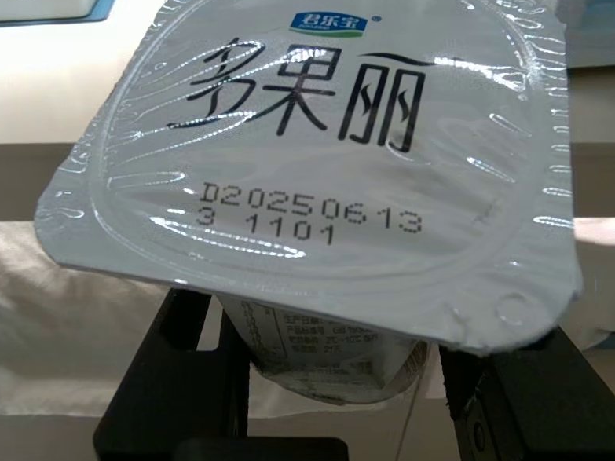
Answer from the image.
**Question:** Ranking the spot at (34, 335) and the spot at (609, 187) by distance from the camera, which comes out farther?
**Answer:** spot at (34, 335)

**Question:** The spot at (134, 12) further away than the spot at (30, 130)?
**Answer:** yes

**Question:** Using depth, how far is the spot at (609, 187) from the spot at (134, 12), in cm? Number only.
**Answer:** 62.1

